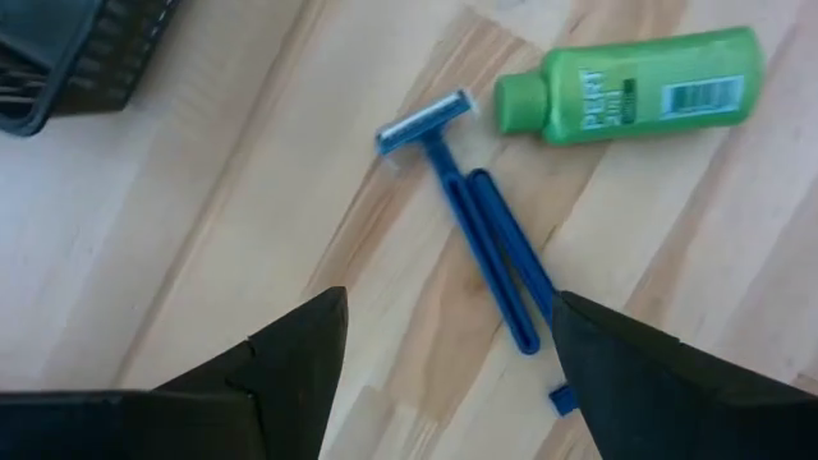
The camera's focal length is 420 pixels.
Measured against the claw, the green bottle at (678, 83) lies right.
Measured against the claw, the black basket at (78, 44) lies left.
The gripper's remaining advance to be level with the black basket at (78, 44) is 3.7 centimetres.
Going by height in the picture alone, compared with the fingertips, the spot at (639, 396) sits lower.
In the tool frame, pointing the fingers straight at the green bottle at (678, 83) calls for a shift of 8.8 centimetres right and 5.6 centimetres up.
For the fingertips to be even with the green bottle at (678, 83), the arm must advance 6.6 centimetres.
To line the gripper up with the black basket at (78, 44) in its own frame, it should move 11.0 centimetres left and 6.7 centimetres up.
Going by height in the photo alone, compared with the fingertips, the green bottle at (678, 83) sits higher.
